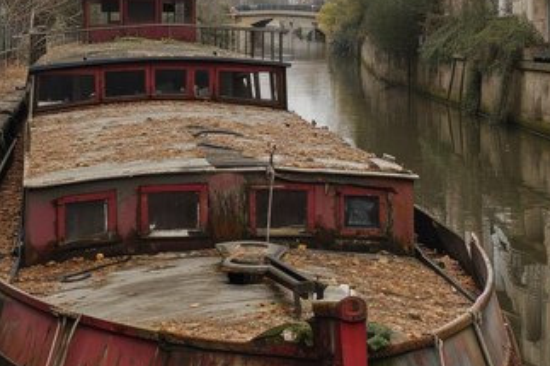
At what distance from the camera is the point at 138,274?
9.64 meters

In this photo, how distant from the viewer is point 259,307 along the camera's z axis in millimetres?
8437

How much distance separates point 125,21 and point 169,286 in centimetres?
1727

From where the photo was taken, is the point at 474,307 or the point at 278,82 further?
the point at 278,82

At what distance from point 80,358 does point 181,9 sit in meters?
18.5

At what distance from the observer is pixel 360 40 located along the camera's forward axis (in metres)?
73.7

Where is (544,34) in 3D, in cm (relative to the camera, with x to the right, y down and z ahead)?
(844, -464, 3903)

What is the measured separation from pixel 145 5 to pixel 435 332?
19.0 meters

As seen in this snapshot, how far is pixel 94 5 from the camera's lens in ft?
85.9

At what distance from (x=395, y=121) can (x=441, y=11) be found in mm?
13488

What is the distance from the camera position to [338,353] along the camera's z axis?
6970 millimetres

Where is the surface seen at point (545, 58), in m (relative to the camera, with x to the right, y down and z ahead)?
(7.71, -3.53, 35.39)

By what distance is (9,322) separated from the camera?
375 inches

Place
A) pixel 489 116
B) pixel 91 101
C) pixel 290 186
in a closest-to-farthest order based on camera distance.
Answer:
pixel 290 186
pixel 91 101
pixel 489 116

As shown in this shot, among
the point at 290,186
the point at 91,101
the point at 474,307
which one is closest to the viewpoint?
the point at 474,307

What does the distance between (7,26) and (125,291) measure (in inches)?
1315

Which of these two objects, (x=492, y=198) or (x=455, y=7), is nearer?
(x=492, y=198)

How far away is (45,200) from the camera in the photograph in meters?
10.2

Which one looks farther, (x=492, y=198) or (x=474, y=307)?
(x=492, y=198)

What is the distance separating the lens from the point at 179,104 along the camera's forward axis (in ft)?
51.5

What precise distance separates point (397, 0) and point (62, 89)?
120 feet

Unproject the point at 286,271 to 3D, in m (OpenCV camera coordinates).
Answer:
(0.08, 0.63, 8.74)

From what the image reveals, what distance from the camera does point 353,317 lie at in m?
6.86
